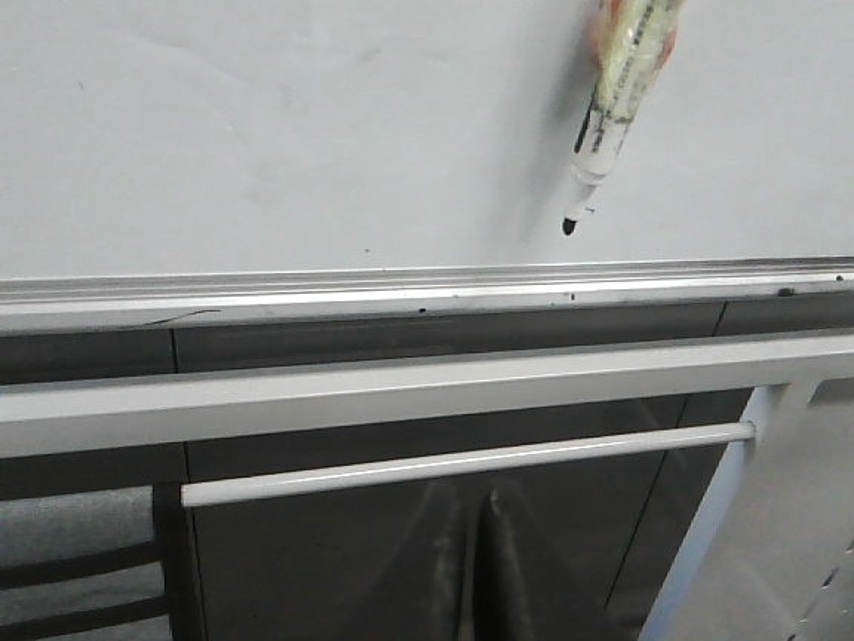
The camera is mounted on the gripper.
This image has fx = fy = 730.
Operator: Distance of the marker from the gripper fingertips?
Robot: 165 mm
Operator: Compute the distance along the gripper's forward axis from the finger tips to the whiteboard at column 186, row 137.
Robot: 132 mm
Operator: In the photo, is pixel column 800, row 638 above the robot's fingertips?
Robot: no
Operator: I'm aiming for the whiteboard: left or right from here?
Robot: left
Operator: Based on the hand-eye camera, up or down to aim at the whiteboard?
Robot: up
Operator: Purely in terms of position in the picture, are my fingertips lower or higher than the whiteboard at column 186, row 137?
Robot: lower
